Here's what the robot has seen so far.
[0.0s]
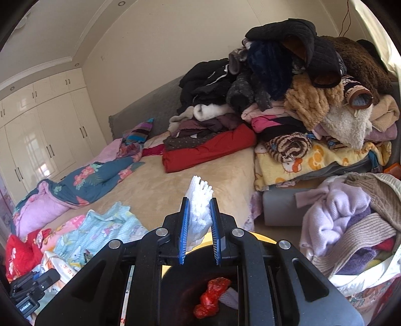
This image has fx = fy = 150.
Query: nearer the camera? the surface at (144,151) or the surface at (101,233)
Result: The surface at (101,233).
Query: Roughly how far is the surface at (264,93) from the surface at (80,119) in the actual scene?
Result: About 3.17 m.
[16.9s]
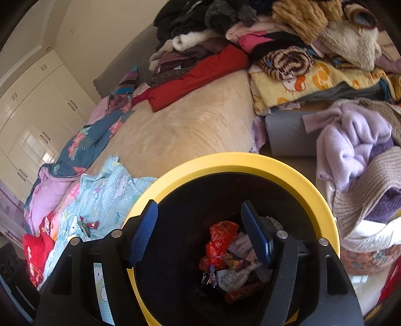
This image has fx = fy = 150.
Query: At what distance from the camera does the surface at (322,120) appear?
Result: About 0.38 m.
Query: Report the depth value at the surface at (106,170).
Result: About 0.47 m.
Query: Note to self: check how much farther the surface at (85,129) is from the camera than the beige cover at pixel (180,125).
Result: About 0.40 m.
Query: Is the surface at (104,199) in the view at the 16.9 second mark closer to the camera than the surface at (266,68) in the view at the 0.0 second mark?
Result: Yes.
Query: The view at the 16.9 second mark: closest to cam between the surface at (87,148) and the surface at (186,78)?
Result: The surface at (186,78).
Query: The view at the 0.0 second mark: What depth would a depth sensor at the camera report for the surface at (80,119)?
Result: About 2.25 m.
